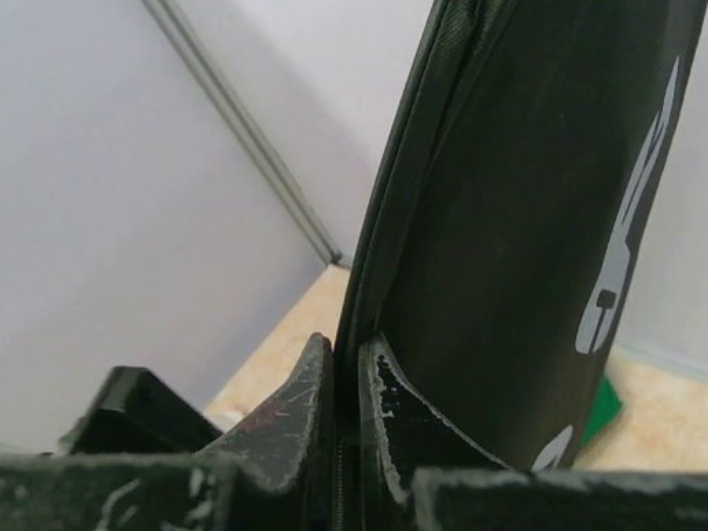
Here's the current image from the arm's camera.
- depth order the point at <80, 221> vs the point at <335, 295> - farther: The point at <335, 295>.
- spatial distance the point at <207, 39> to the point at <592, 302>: 0.79 meters.
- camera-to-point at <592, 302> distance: 0.19 meters.
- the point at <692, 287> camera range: 0.57 meters.
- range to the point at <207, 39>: 0.84 meters.
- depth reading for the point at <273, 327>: 1.08 meters.
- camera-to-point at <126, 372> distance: 0.24 meters.
